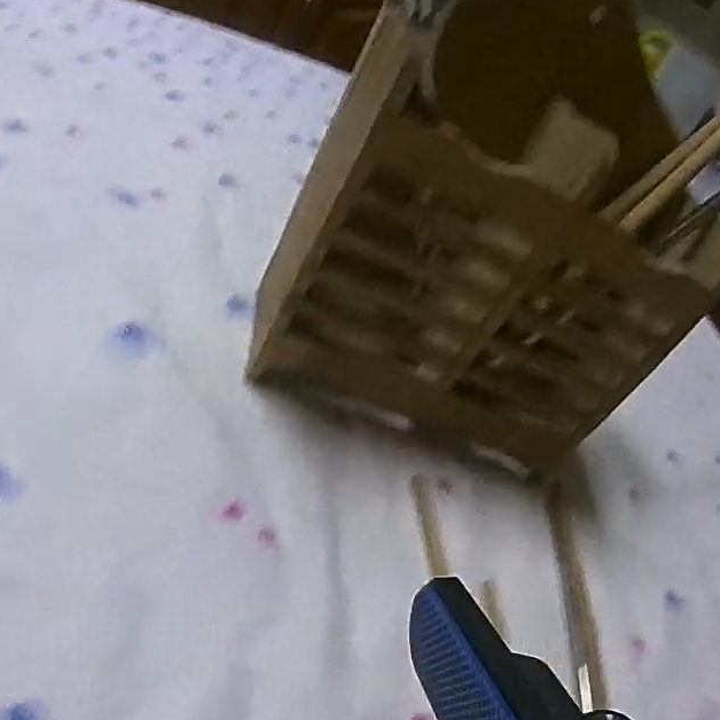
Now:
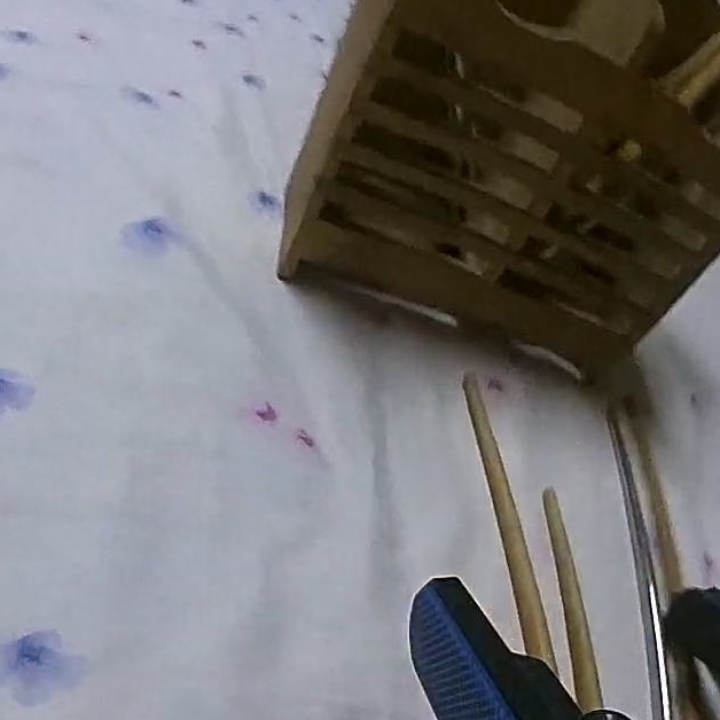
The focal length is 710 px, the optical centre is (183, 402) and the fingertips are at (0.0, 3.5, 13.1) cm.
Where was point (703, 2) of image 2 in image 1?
[655, 128]
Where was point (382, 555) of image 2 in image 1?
[335, 639]
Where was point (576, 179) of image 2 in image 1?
[525, 298]
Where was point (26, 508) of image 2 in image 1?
[16, 590]
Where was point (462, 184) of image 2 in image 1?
[420, 301]
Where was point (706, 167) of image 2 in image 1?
[648, 287]
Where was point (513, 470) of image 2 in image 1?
[456, 563]
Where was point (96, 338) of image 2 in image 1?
[81, 435]
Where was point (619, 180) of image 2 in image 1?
[566, 299]
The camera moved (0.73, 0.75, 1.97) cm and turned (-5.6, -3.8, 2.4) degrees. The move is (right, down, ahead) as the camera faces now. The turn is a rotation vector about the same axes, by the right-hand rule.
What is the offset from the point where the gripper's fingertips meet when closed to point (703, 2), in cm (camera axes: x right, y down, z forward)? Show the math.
Same point in image 1: (655, 128)
Lens distortion: too large to triangulate
Depth ≈ 17.3 cm
Right of the camera ≈ 18.8 cm
Down from the camera ≈ -14.5 cm
Offset = (right, down, depth) − fingertips = (18.8, -14.5, 17.3) − (0.0, 3.5, 13.1) = (18.8, -18.0, 4.2) cm
If I closed now, would that point be between the fingertips? no
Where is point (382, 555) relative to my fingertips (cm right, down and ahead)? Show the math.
Same point in image 1: (335, 639)
Lens distortion: too large to triangulate
Depth ≈ 17.9 cm
Right of the camera ≈ 5.2 cm
Down from the camera ≈ 4.0 cm
Offset = (right, down, depth) − fingertips = (5.2, 4.0, 17.9) − (0.0, 3.5, 13.1) = (5.2, 0.5, 4.8) cm
If I closed now, would that point be between the fingertips? no
